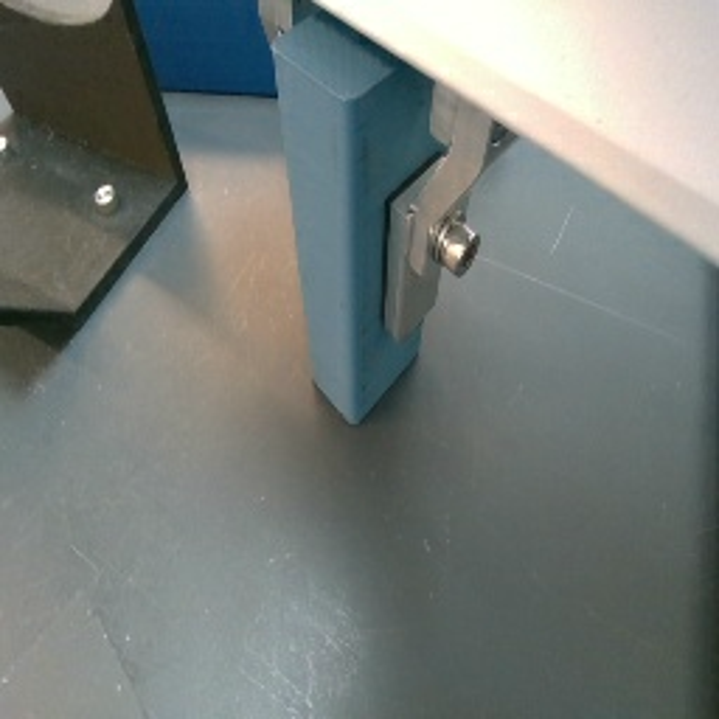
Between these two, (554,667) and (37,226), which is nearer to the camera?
(554,667)

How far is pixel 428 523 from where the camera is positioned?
151 millimetres

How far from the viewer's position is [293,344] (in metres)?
0.185

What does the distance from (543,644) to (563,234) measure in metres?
0.141

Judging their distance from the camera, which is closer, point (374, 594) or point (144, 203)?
point (374, 594)

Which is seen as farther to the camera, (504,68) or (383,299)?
(383,299)

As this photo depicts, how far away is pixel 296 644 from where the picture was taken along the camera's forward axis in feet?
0.445

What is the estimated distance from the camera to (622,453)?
16.0 cm

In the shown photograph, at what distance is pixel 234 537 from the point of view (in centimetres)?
15.0

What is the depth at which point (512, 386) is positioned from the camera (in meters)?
0.174

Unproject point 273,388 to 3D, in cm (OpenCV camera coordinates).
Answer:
(-3.1, 0.9, 17.6)

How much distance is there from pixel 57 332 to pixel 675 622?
24.7 centimetres

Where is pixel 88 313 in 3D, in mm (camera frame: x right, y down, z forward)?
(-116, -15, 192)

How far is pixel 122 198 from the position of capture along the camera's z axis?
217mm

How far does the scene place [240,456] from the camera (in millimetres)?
163

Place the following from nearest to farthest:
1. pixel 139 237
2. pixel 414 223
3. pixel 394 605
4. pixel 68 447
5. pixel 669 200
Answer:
pixel 669 200 → pixel 414 223 → pixel 394 605 → pixel 68 447 → pixel 139 237

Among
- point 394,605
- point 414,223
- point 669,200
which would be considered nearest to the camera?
point 669,200

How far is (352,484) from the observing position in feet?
0.517

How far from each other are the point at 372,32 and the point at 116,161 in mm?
195

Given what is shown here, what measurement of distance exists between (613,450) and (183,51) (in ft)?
0.879

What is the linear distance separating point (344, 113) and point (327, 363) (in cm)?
7.8

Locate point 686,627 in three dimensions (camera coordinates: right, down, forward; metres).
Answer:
(0.104, 0.063, 0.135)

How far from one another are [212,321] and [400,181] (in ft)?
0.351
